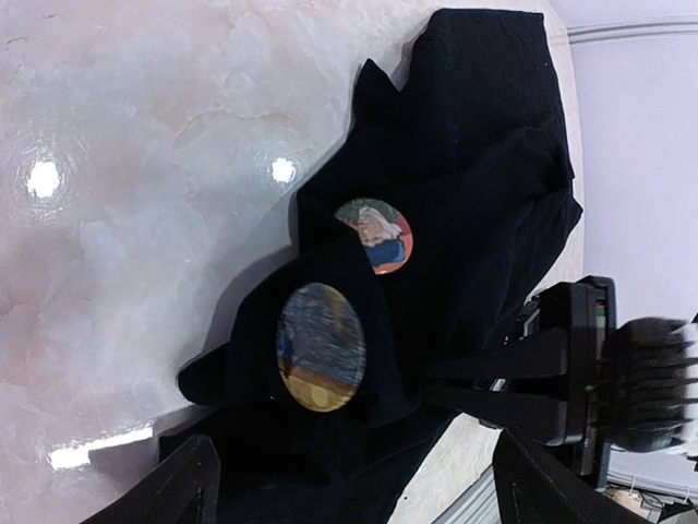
Looking through the camera, point <338, 293> is about 16.2cm away.
Looking through the camera, point <331, 510> is about 20.3cm away.
Looking through the camera, point <365, 74> is about 21.3cm away.
